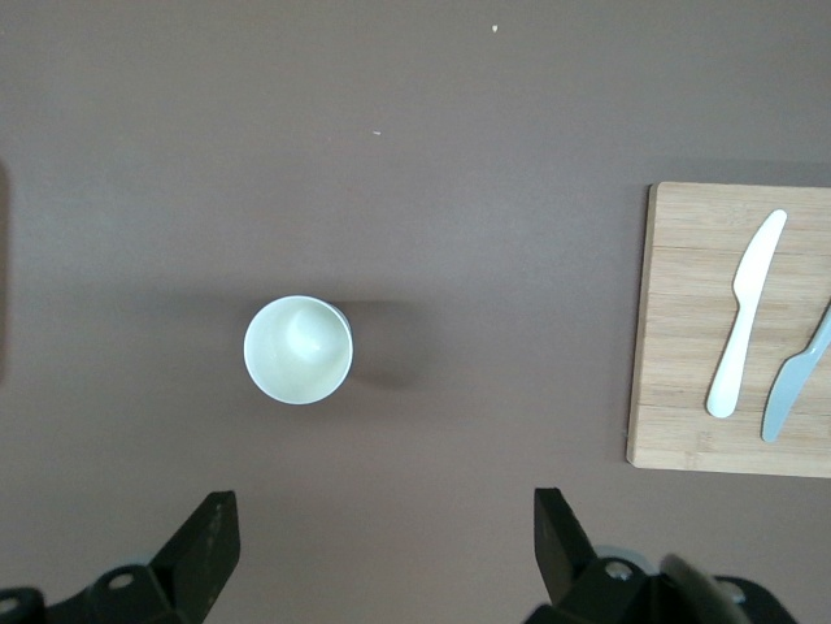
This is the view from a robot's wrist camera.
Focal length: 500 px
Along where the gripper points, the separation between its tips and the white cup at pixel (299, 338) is 26.5 centimeters.
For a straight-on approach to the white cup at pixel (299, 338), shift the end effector 8.8 centimeters to the left and 0.9 centimeters up.
